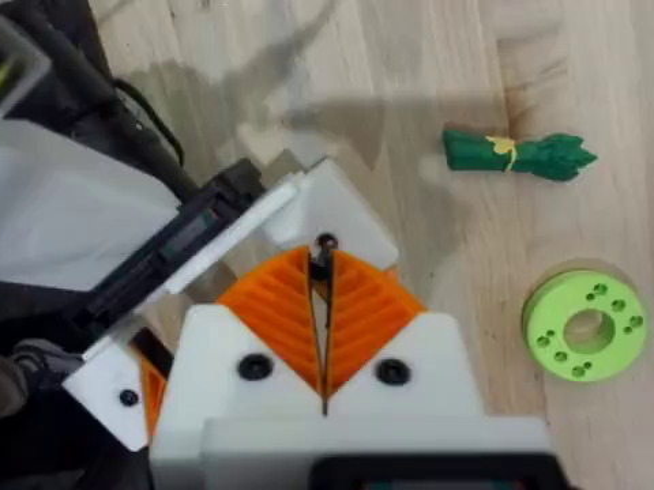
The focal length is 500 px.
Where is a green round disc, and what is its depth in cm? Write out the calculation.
Location: (582, 300)
Edge pixels: (527, 344), (642, 306)
Span in pixels = √((642 − 527)² + (344 − 306)²) = 121 px
Actual span ≈ 8.7 cm
Depth = focal length × actual span / span in pixels = 500 × 8.7 / 121 = 36.0 cm
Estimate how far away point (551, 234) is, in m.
0.39
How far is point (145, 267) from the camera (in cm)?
21.0
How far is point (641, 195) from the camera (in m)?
0.37
